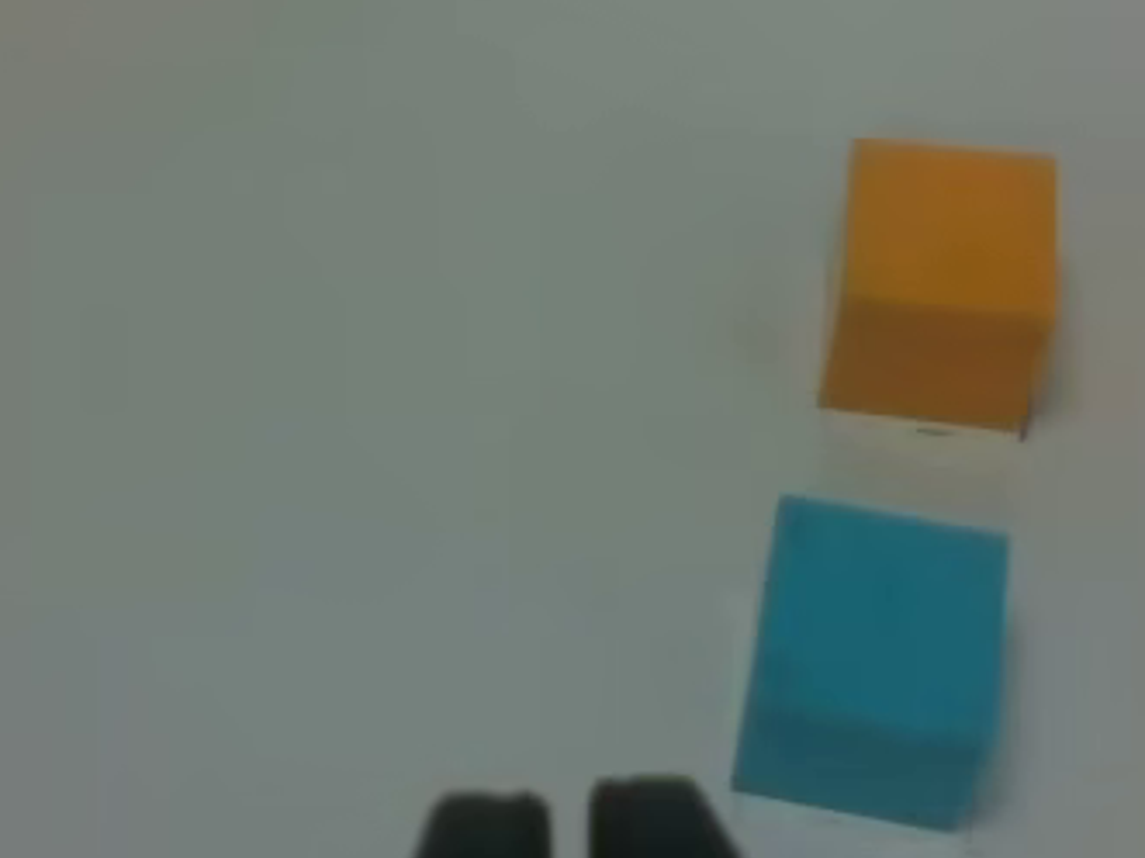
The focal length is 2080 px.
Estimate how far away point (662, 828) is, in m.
0.109
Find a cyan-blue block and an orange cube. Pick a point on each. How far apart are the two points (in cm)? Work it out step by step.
Cyan-blue block: pixel (876, 672), depth ≈ 35.0 cm
Orange cube: pixel (946, 306), depth ≈ 39.2 cm
Offset across the image ≈ 6.6 cm
Depth offset = 39.2 - 35.0 = 4.2 cm
Distance = √(offset across the image² + depth offset²) = √(6.6² + 4.2²) = 7.8 cm
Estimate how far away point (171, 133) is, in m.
0.467
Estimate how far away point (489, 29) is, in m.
0.485
